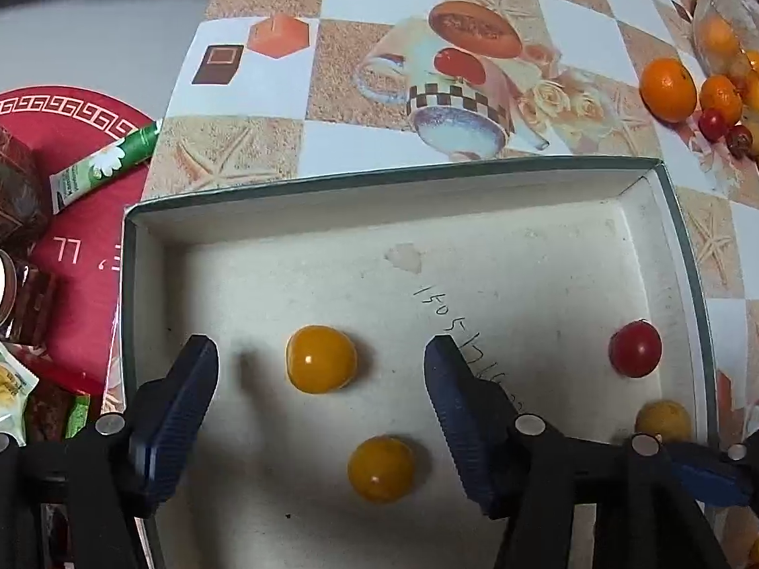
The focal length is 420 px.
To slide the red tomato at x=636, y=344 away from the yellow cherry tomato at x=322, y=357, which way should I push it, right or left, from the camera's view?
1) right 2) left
1)
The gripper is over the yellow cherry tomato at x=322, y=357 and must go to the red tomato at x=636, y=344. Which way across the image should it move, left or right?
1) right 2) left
1)
